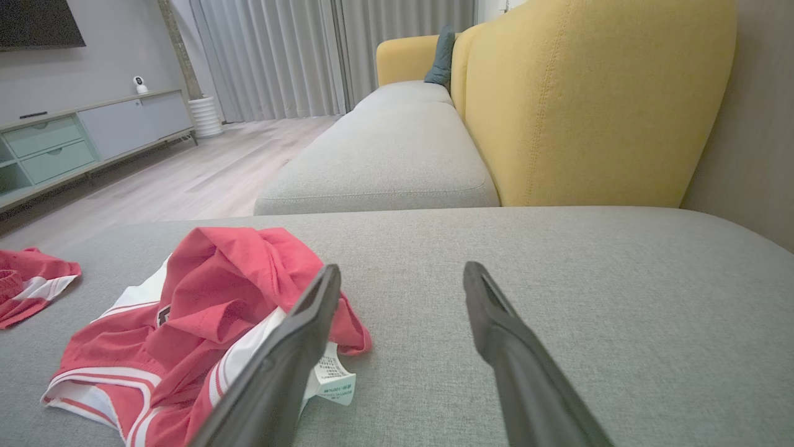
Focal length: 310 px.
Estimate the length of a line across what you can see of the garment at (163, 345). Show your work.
Physical size ≈ 18.5 cm
Edges: (104, 423), (253, 229)
Size in the image = √((253 − 104)² + (423 − 229)²) = 245 px
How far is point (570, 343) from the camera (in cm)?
23.7
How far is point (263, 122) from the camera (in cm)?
355.3
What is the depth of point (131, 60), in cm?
248.4
